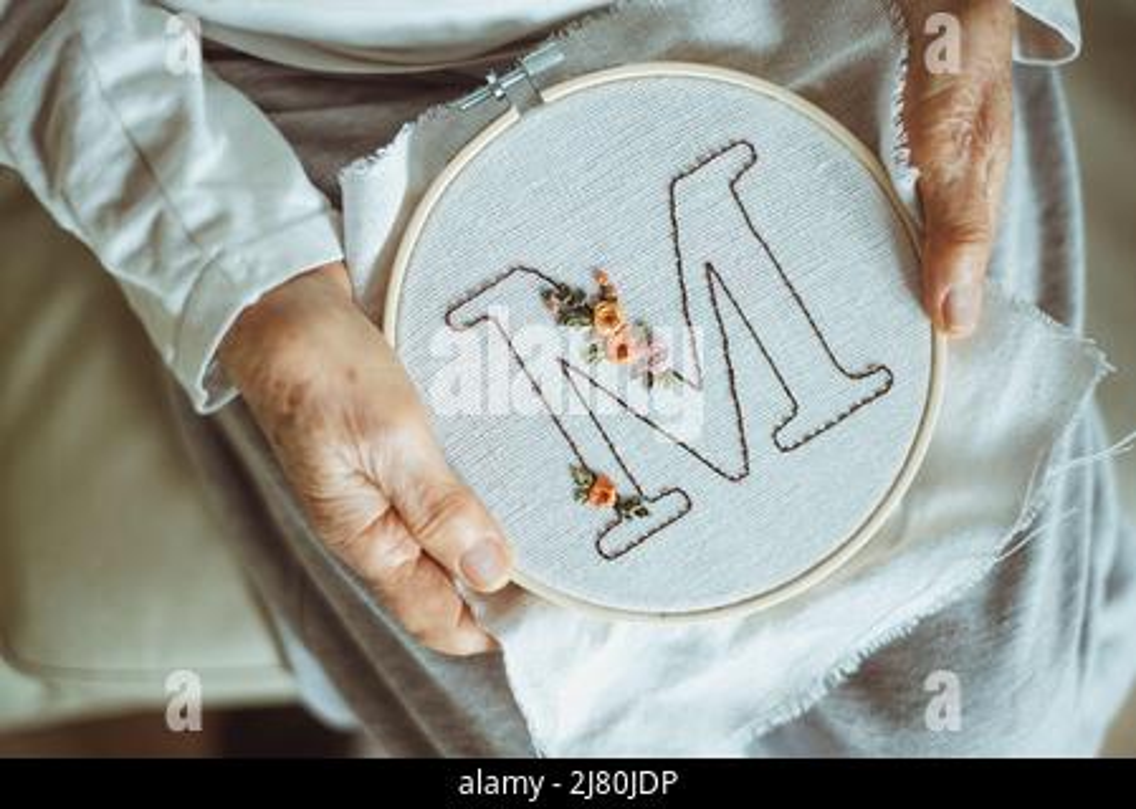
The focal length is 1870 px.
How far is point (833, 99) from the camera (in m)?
0.641
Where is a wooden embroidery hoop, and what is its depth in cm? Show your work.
Position in the image: (874, 173)
Edge pixels: (550, 87), (843, 562)
Size in pixels = sqrt((843 - 550)**2 + (562 - 87)**2) = 558 px
Actual size ~ 18.0 cm
Depth = focal length * actual size / size in pixels = 1870 * 18.0 / 558 = 60.3 cm
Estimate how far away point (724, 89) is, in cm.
62.2
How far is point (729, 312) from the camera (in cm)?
60.9
